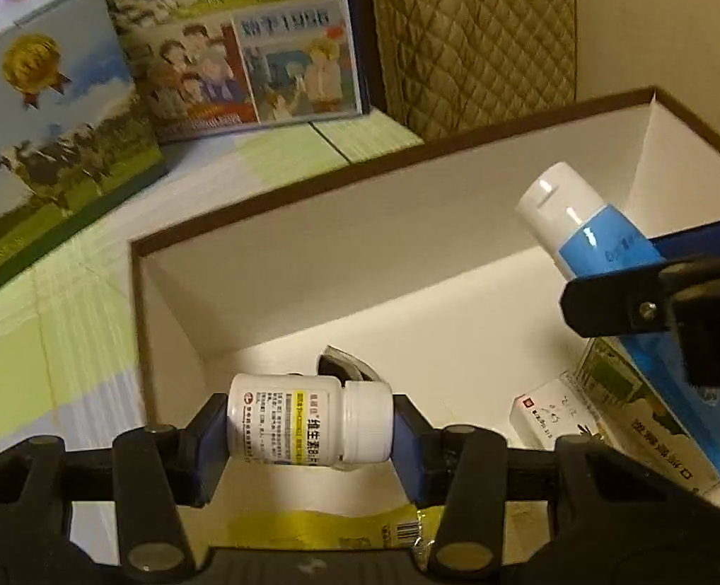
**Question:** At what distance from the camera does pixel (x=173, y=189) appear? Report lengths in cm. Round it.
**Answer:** 46cm

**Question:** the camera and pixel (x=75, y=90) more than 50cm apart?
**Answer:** No

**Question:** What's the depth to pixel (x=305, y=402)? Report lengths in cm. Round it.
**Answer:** 14cm

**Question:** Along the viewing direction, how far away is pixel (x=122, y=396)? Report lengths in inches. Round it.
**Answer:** 13in

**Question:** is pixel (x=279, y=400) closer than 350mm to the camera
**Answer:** Yes

